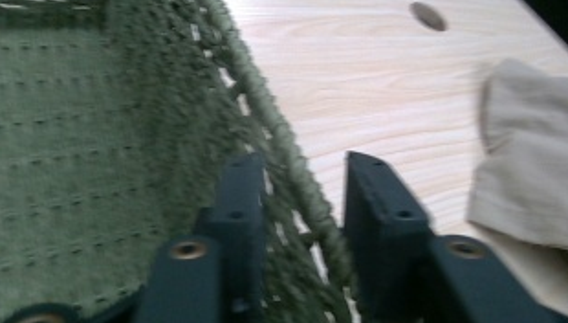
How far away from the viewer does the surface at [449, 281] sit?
Approximately 63 millimeters.
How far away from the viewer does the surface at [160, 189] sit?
Approximately 207 millimeters.
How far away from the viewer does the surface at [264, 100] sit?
Approximately 106 millimeters.
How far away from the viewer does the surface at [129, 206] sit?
Approximately 199 millimeters.
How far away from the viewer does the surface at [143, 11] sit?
Approximately 195 millimeters.
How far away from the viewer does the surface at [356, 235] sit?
Approximately 87 millimeters.
